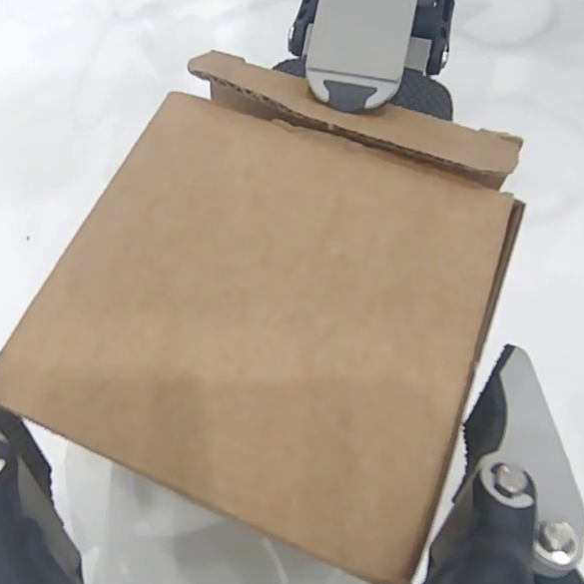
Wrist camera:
1. Hey, how wide's the carton in metres? Leave out the unit.
0.088
